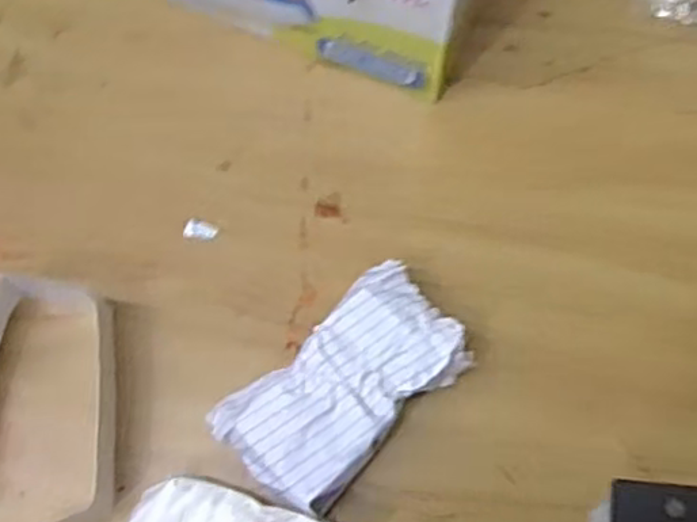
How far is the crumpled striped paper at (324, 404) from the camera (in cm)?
43.3
